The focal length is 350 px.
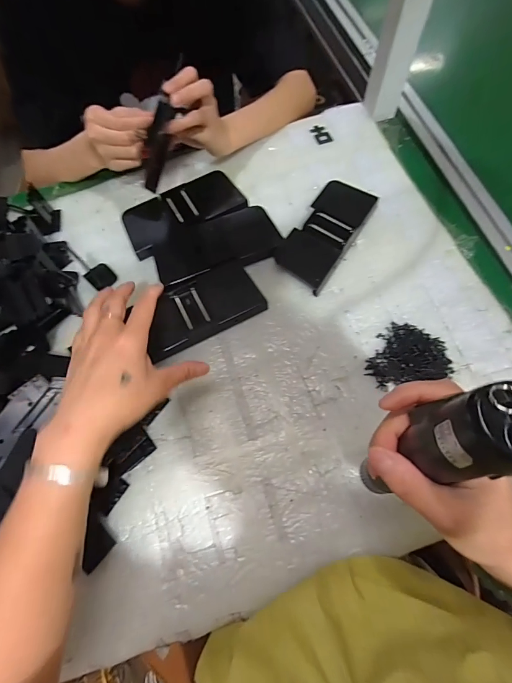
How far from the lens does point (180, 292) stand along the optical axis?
41.3cm

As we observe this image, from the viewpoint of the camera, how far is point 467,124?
4.938 ft

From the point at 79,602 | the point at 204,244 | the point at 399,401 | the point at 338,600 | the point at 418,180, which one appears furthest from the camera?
the point at 418,180

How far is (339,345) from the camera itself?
40.8 centimetres

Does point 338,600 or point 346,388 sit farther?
point 346,388

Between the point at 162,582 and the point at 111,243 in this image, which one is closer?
the point at 162,582

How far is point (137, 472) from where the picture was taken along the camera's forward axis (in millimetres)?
363

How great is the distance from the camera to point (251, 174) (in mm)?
513

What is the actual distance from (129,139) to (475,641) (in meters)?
0.52

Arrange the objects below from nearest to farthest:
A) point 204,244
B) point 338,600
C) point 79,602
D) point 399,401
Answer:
point 399,401 < point 338,600 < point 79,602 < point 204,244

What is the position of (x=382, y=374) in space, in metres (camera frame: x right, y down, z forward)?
(0.143, 0.037, 0.393)

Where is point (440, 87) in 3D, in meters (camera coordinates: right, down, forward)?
(0.791, -1.091, 1.491)

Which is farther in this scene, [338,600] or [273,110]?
[273,110]

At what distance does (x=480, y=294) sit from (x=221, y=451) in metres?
0.36

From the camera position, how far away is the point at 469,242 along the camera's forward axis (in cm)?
46.4

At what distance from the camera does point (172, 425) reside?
381mm

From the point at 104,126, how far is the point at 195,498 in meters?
0.42

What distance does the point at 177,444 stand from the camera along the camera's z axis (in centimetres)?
37.3

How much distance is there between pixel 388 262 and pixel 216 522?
366 millimetres

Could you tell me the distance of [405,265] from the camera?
1.460 ft

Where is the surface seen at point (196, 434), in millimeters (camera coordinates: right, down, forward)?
(-64, 100, 375)

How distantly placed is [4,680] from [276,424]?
0.27 m

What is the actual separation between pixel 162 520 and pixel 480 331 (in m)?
0.41
